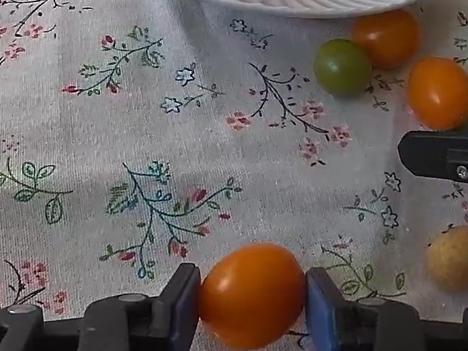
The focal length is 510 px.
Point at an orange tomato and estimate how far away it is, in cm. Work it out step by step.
Position in the image: (253, 294)
Endpoints: (210, 331), (297, 260)
Size in the image = sqrt((297 - 210)^2 + (331 - 260)^2) = 112 px
True size ≈ 3.2 cm
Depth = focal length * true size / size in the image = 510 * 3.2 / 112 = 14.6 cm
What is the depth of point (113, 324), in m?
0.09
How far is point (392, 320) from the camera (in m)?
0.09
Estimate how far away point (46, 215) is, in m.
0.18
